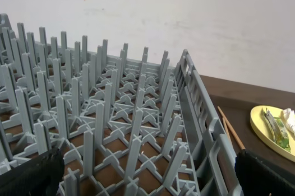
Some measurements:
<question>camera to the plate near 291,136 distance pls
Report lengths in cm. Return JSON.</question>
<answer>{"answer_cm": 40.3}</answer>
<question>How far should the hand move laterally to line up with the plate near 291,136? Report lengths in cm. Return JSON. Positive means right.</question>
<answer>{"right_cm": 32.1}</answer>
